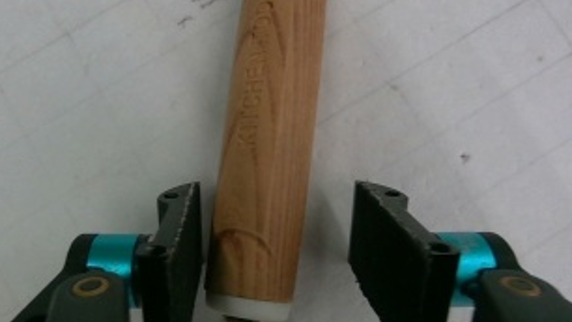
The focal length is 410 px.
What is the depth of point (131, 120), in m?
0.109
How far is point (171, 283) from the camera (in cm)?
6.5
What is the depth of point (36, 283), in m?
0.106
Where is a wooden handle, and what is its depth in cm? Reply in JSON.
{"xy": [266, 152], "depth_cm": 8.8}
